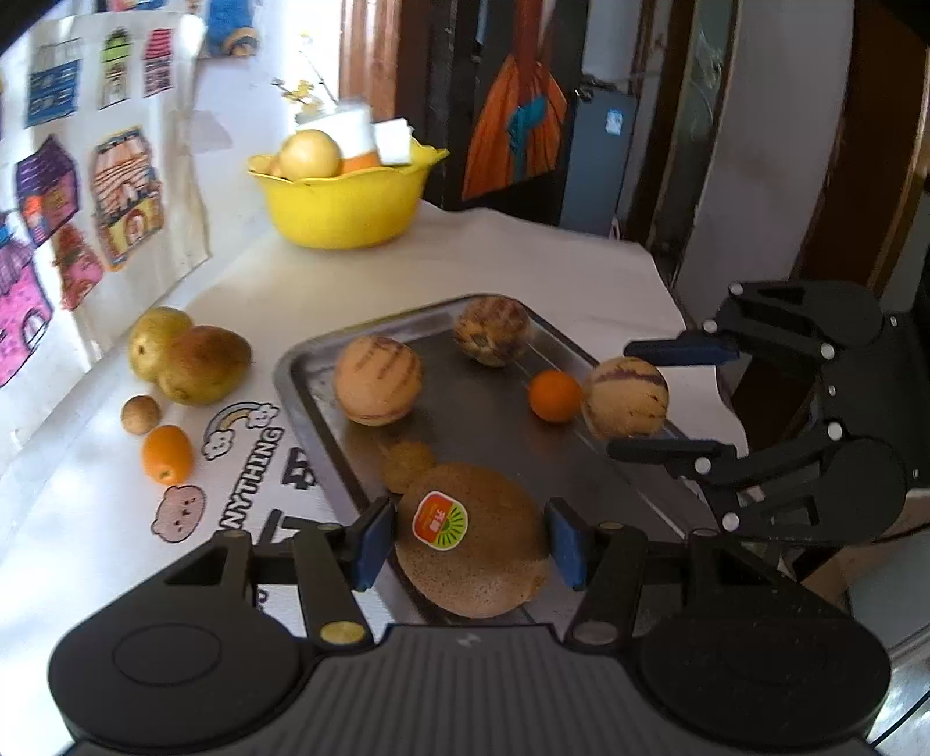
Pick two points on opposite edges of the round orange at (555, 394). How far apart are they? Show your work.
Real size ≈ 3.2 cm
Endpoints: (555, 370), (555, 422)
Size in the image = 422 - 370 = 52 px
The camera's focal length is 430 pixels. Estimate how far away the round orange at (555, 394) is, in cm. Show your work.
Depth = focal length × real size / size in the image = 430 × 3.2 / 52 = 26.5 cm
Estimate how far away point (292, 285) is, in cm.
37.2
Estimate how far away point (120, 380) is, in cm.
25.9
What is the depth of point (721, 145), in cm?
112.4
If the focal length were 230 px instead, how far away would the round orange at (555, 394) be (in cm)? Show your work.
Depth = focal length × real size / size in the image = 230 × 3.2 / 52 = 14.2 cm
